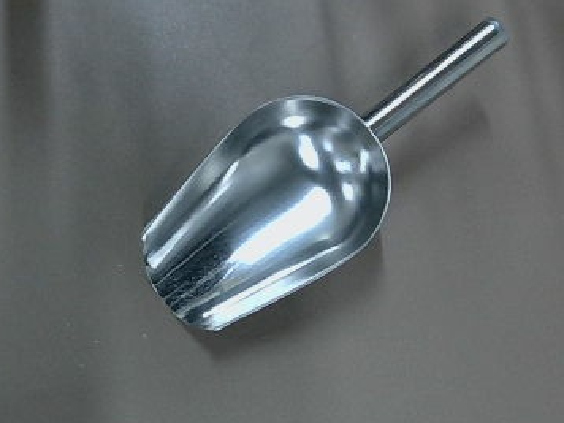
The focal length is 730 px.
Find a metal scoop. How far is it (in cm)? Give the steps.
Position in the image: (290, 197)
Endpoints: (167, 304), (488, 19)
Apparent size = sqrt((488 - 167)^2 + (304 - 19)^2) = 429 px
Actual size ≈ 24.1 cm
Depth = focal length * actual size / apparent size = 730 * 24.1 / 429 = 41.0 cm
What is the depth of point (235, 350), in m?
0.419
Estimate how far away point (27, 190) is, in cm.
43.2
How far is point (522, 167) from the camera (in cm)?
45.0
